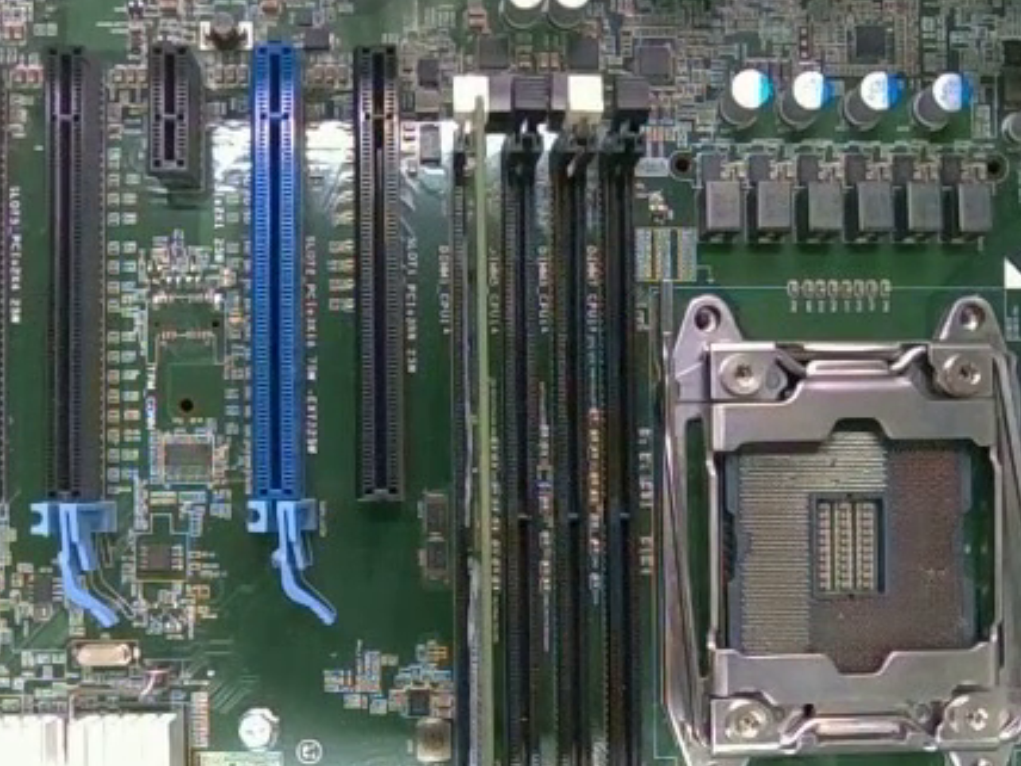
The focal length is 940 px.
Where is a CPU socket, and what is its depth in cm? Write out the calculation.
Location: (852, 576)
Endpoints: (855, 345), (866, 751)
Apparent span = sqrt((866 - 855)^2 + (751 - 345)^2) = 406 px
Real span ≈ 8.3 cm
Distance = focal length * real span / apparent span = 940 * 8.3 / 406 = 19.2 cm
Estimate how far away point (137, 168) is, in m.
0.194
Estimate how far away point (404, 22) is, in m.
0.196
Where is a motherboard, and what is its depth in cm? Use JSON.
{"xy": [344, 368], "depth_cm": 19.4}
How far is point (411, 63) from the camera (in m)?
0.196
